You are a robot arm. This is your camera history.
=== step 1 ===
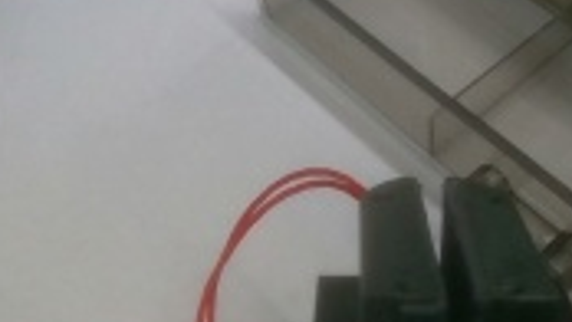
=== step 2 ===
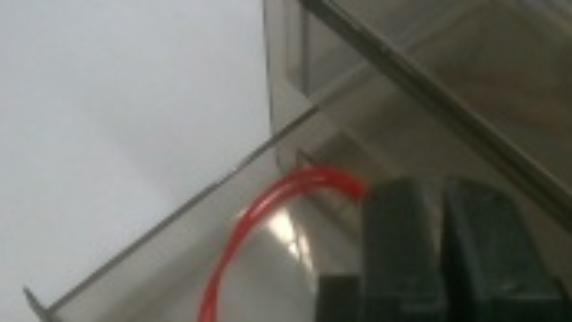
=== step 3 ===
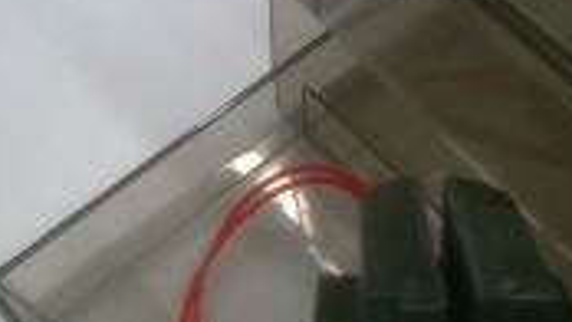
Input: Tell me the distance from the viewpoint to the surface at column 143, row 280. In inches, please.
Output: About 5.7 inches
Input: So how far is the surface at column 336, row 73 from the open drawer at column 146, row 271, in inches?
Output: About 2.2 inches
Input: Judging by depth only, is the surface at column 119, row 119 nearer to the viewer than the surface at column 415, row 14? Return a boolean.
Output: False
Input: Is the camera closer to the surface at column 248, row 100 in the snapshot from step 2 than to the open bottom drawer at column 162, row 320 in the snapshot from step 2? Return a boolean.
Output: False
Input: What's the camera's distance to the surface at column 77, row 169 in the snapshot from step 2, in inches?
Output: About 7.8 inches
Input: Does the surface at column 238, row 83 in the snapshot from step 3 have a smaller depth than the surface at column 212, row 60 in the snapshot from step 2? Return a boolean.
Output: True
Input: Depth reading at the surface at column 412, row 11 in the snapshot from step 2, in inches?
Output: About 4.5 inches
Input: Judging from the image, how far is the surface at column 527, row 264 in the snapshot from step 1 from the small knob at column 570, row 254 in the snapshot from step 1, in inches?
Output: About 3.3 inches
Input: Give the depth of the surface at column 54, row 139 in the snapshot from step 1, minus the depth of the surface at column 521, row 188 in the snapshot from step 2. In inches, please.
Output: 4.0 inches
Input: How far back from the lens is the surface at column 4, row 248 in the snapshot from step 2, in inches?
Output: About 7.3 inches
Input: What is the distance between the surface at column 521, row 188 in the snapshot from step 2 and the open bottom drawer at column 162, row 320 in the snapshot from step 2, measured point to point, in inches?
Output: About 3.8 inches
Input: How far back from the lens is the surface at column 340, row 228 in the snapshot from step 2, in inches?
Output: About 7.2 inches
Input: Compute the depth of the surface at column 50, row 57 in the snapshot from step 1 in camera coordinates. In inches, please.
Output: About 9.3 inches
